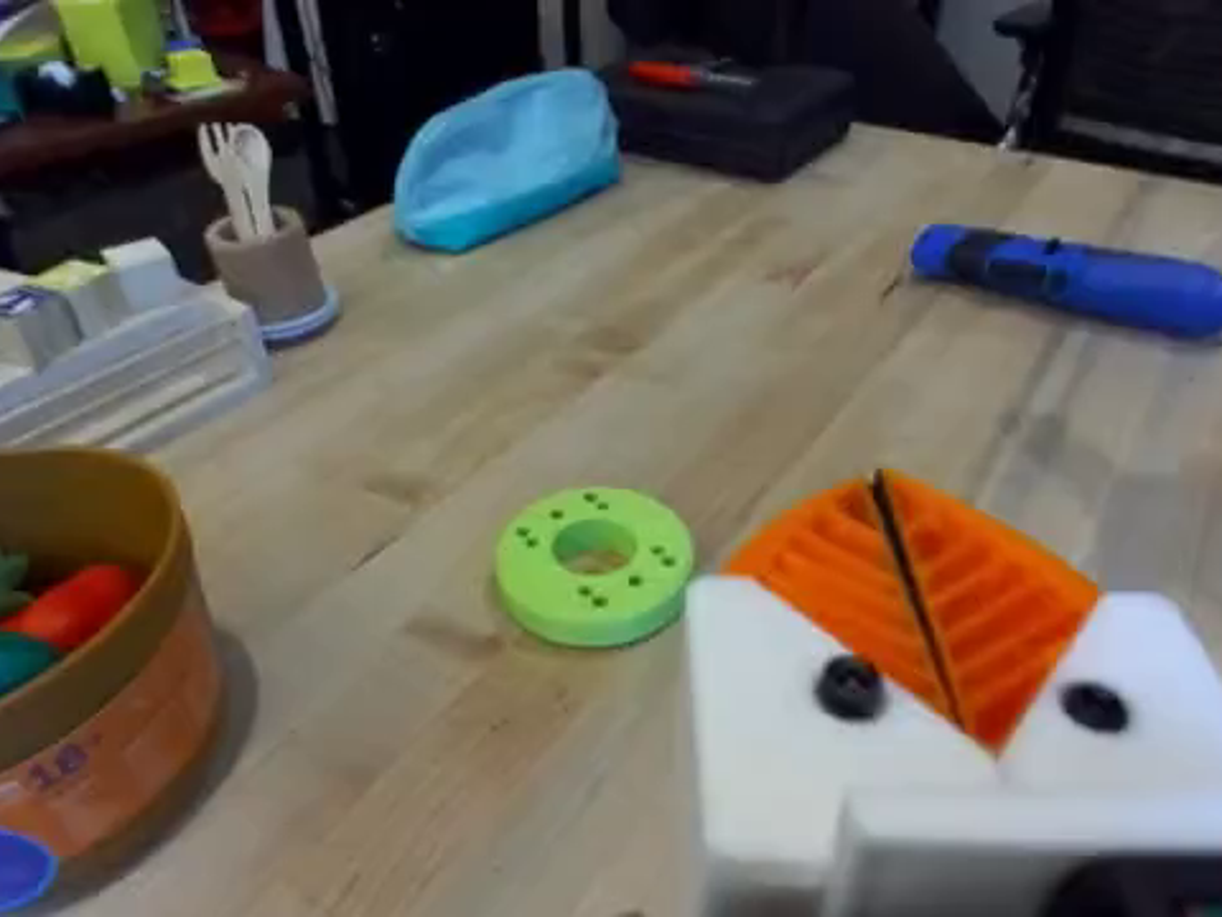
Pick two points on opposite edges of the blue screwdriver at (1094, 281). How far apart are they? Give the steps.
Actual size ~ 4.0 cm
Edges: (1087, 313), (1101, 251)
Apparent size = sqrt((1101 - 1087)**2 + (313 - 251)**2) = 64 px
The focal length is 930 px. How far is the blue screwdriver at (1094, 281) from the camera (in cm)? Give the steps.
Distance = focal length * actual size / apparent size = 930 * 4.0 / 64 = 58.1 cm
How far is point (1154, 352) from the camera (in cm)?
58.0
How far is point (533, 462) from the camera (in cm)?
49.3
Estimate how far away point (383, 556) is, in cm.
43.6
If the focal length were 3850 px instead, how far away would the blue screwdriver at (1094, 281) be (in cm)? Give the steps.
Distance = focal length * actual size / apparent size = 3850 * 4.0 / 64 = 240.6 cm
